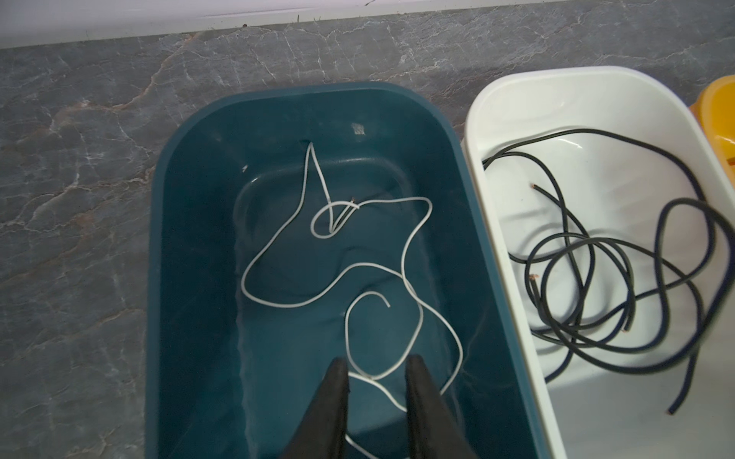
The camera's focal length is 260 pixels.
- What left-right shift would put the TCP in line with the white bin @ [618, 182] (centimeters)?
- Right 20.4 centimeters.
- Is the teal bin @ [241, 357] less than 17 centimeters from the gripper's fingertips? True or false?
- True.
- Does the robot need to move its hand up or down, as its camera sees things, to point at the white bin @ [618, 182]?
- Up.
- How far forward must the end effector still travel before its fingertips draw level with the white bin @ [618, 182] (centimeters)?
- 14.0 centimeters.
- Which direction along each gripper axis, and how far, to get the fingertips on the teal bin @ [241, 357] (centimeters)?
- Left 8.2 centimeters, down 5.6 centimeters, forward 5.1 centimeters.
